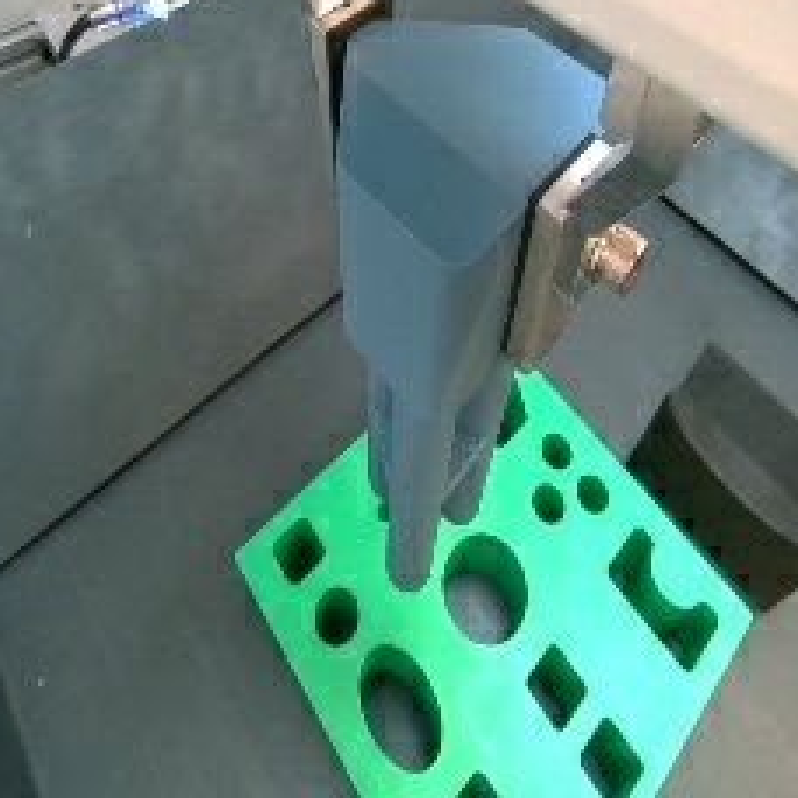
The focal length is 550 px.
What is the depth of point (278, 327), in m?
0.463
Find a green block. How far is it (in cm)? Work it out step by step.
Location: (621, 638)
Opposite edges: (343, 762), (644, 494)
Apparent size = √((644 − 343)² + (762 − 494)²) = 403 px
Real size ≈ 22.6 cm
Depth = focal length × real size ÷ apparent size = 550 × 22.6 ÷ 403 = 30.8 cm
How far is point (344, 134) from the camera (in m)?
0.130
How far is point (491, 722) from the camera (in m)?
0.296
